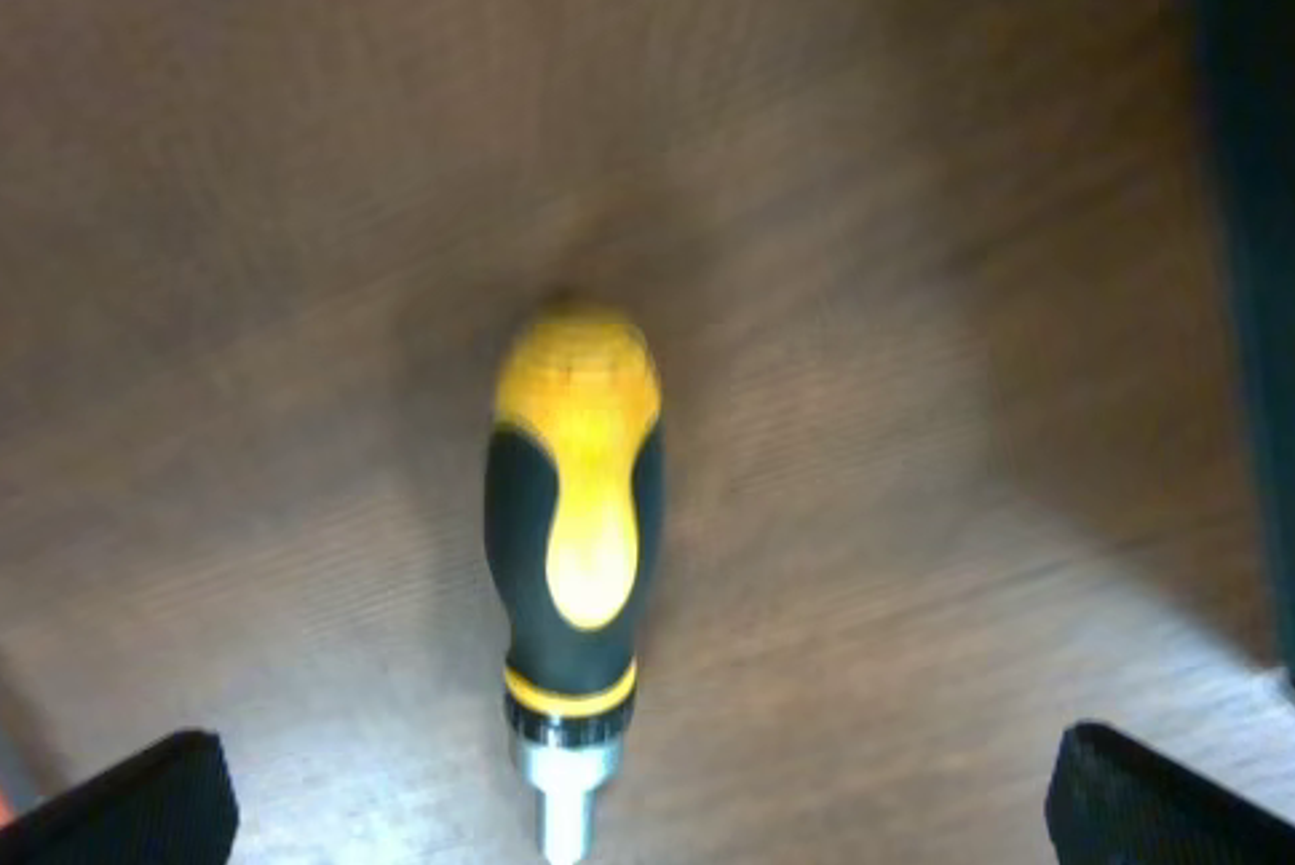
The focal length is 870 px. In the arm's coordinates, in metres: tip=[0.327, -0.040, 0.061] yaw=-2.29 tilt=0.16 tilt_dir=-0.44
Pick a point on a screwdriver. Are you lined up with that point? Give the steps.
Screwdriver: at (576, 437)
Where the gripper would land: (656, 577)
Error right in the picture: about -0.012 m
Error up in the picture: about 0.026 m
Picture right, in the arm's axes = (cos(yaw), sin(yaw)) = (cos(-2.29), sin(-2.29)) = (-0.659, -0.752)
Picture up, in the arm's axes = (-sin(yaw), cos(yaw)) = (0.752, -0.659)
Move = error right * picture right + error up * picture up = -0.012 * (-0.659, -0.752) + 0.026 * (0.752, -0.659) = (0.027, -0.008) m
Target = tip + move = (0.327, -0.040) + (0.027, -0.008) = (0.354, -0.048) m
Length of the move = sqrt(0.027^2 + (-0.008)^2) = 0.028 m
Lined up (within 0.02 m)? 0.028 >= 0.02, so no
